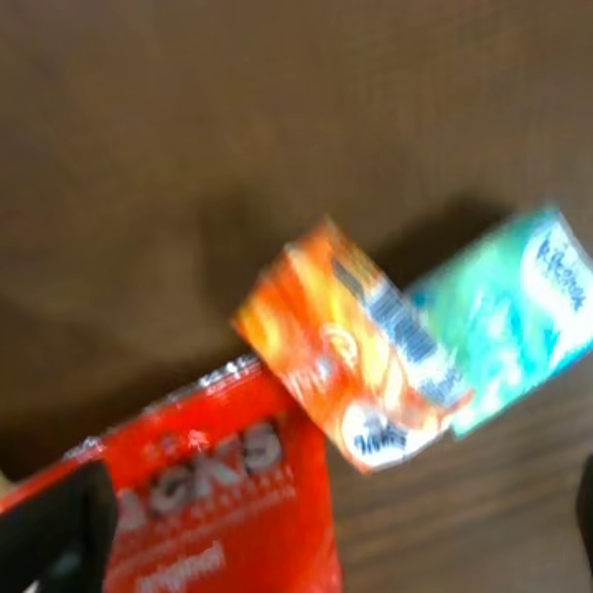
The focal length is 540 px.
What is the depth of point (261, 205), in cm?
21.7
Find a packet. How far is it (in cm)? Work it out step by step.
Location: (516, 303)
Edge pixels: (461, 253), (546, 381)
Size in the image = √((546 - 461)² + (381 - 253)²) = 154 px
Real size ≈ 5.7 cm
Distance = focal length × real size / size in the image = 540 × 5.7 / 154 = 20.0 cm
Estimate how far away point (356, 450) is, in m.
0.183
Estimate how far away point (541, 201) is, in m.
0.221
